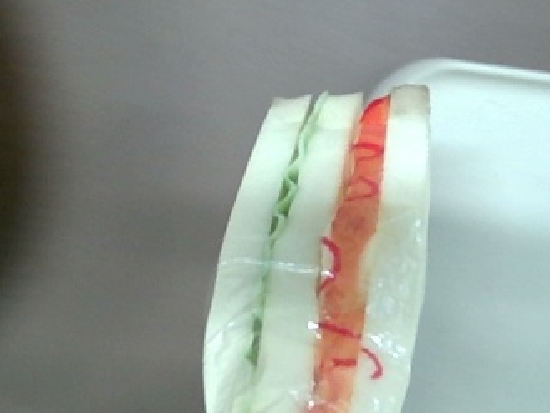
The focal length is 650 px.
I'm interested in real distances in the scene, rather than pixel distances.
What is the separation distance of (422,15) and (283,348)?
189 mm

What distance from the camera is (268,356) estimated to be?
0.13 metres

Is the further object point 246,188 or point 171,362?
point 171,362

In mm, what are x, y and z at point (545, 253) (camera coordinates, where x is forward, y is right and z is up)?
(280, 122, -21)

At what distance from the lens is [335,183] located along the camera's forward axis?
0.520 feet

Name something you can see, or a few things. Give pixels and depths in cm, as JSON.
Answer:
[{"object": "wrapped sandwich", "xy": [320, 350], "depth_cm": 13.1}]

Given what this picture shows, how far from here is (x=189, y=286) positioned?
0.31m

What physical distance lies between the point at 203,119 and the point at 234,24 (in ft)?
0.14

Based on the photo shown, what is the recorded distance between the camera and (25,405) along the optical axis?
330 millimetres

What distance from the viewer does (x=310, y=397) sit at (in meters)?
0.12

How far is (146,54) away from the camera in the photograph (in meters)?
0.29

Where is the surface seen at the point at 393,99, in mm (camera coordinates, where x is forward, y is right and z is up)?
(179, 33, 29)

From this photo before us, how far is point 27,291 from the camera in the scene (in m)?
0.32

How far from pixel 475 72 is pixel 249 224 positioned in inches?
6.38

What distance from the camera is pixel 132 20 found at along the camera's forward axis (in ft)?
0.96

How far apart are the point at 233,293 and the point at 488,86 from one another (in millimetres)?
179

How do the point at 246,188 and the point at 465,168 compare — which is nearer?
the point at 246,188

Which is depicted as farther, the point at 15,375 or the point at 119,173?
the point at 15,375
